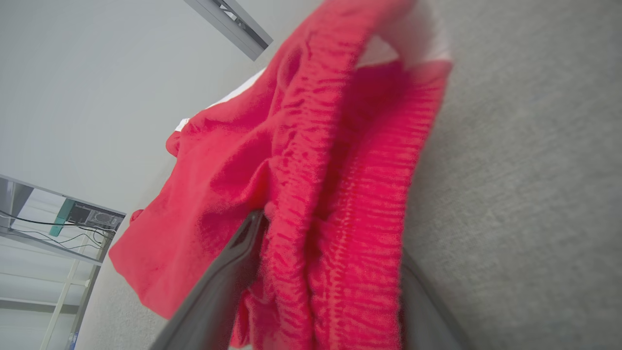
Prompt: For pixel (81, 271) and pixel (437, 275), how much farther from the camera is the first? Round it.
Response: 167 cm

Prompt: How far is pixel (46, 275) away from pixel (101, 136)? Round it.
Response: 169 cm

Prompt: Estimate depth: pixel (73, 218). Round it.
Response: 127 cm

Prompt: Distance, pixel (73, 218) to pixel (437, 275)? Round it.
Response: 180 cm

